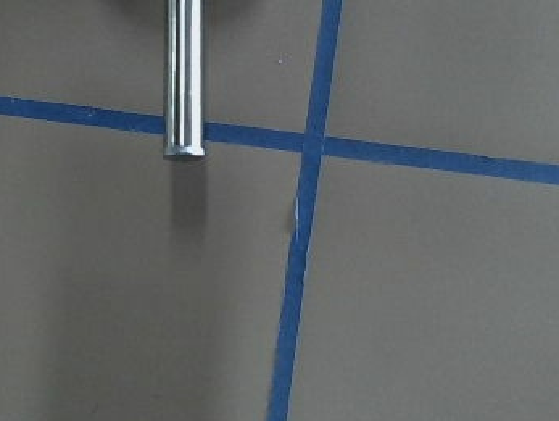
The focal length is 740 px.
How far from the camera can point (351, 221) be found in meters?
0.385

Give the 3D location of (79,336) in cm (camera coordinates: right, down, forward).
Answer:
(-10.4, 6.5, 38.7)

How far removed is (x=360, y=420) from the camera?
1.262 ft

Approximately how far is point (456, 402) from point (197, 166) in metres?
0.175

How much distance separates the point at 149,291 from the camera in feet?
1.268

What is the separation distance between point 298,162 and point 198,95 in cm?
7.3

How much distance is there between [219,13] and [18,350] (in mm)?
206

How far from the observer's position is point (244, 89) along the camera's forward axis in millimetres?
386

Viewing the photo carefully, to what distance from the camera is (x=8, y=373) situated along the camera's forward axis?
38.7cm

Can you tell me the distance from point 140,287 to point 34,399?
8.0 centimetres

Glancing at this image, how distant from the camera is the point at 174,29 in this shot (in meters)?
0.337

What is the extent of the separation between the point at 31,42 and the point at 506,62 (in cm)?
24.9

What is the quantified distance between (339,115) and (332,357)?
12.3 cm

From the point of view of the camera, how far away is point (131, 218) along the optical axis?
38.7 cm

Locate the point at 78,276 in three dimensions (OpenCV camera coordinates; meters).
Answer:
(-0.105, 0.035, 0.387)

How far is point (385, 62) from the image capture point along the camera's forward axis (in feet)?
1.262

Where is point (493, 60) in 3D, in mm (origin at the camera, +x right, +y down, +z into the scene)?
(109, -77, 384)

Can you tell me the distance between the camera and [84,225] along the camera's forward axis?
1.269 ft
